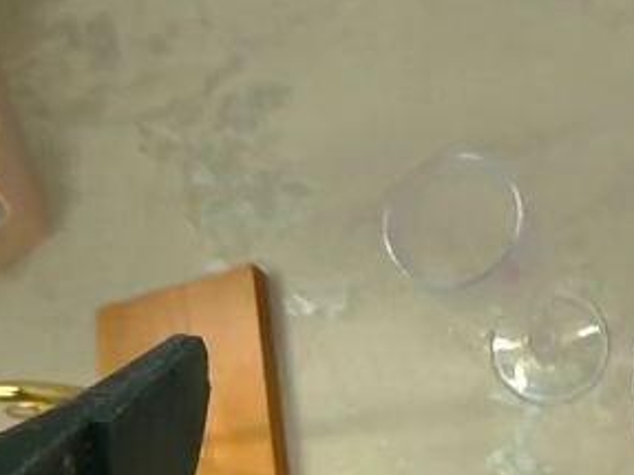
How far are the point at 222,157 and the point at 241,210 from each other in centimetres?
4.7

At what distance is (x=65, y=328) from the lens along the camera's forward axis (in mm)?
644

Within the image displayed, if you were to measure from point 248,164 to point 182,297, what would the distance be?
0.108 metres

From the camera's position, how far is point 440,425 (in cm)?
50.6

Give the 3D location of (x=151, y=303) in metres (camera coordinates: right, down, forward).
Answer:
(-0.109, 0.044, 0.596)

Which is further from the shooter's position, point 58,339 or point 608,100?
point 58,339

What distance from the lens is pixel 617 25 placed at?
548mm

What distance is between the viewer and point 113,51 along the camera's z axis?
0.720m

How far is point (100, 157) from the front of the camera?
68.7 cm

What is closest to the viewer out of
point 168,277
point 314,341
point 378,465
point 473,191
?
point 473,191

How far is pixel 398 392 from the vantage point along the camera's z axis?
524mm

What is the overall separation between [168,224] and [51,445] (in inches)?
21.48

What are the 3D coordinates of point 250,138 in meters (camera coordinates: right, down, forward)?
(-0.046, -0.071, 0.635)

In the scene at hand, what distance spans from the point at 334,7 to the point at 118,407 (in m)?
0.568

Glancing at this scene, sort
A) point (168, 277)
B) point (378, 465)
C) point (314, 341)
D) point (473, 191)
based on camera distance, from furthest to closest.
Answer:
point (168, 277), point (314, 341), point (378, 465), point (473, 191)

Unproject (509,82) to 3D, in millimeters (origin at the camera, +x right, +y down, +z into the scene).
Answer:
(127, -102, 565)

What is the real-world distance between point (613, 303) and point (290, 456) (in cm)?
21.7

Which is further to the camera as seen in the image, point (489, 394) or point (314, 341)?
point (314, 341)

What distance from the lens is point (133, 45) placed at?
714 mm

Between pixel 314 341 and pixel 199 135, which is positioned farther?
pixel 199 135

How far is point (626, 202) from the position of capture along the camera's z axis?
505mm

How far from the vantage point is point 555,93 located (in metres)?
0.549

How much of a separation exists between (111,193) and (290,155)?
146mm
